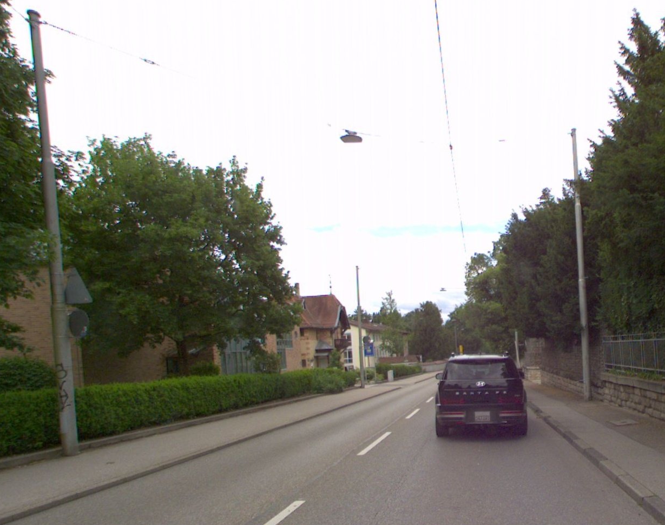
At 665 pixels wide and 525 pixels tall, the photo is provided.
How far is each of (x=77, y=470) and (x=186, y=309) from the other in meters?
17.2

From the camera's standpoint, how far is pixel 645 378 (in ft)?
33.0

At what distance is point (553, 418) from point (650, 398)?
235 cm

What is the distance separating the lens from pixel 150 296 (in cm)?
2640

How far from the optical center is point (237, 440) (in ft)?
42.3

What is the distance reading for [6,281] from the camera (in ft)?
39.5

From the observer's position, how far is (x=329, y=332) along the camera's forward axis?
66228mm

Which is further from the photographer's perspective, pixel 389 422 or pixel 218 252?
pixel 218 252

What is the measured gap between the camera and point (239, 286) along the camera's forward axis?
22.9 meters

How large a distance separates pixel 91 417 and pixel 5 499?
5.38 m

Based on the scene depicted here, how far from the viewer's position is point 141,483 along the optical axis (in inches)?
352

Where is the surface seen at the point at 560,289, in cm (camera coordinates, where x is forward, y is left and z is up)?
(1594, -733, -74)

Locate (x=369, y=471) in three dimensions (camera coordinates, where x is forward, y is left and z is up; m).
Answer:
(7.35, -0.53, -2.96)

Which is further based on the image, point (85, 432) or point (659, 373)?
point (85, 432)

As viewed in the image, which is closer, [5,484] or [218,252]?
[5,484]

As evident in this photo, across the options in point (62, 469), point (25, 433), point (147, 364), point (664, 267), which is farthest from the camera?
point (147, 364)

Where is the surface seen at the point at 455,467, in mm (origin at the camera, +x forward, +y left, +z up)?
(7131, -1755, -2915)

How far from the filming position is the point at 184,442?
13395 mm

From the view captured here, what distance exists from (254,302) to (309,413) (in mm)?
6405

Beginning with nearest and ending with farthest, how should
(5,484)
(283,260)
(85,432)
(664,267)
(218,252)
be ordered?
(664,267) → (5,484) → (85,432) → (218,252) → (283,260)

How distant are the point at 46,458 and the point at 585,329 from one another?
13.8m

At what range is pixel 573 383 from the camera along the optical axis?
59.4 feet

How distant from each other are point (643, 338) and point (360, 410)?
1145cm
